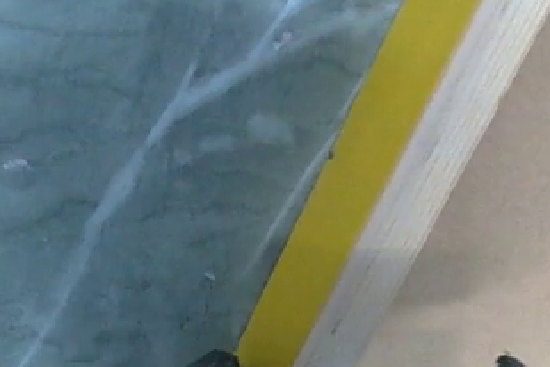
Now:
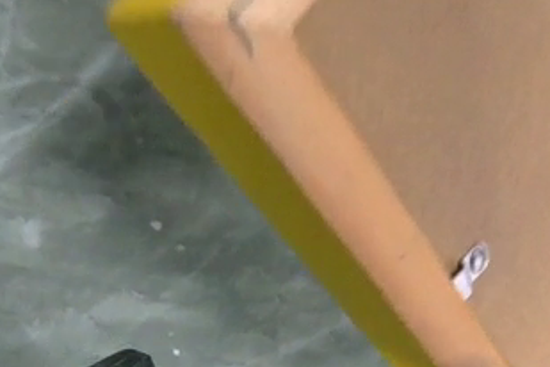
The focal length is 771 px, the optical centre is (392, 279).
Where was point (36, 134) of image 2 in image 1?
out of view
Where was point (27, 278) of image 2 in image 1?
out of view
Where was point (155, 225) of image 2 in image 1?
out of view
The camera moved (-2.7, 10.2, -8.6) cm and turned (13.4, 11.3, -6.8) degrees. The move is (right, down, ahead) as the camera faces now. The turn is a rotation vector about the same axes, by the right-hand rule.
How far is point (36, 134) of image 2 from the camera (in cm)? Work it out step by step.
Same point in image 1: out of view, so can't triangulate
Depth by eye: about 19.7 cm
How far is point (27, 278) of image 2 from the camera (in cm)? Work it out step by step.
Same point in image 1: out of view, so can't triangulate
Depth by eye: about 21.1 cm
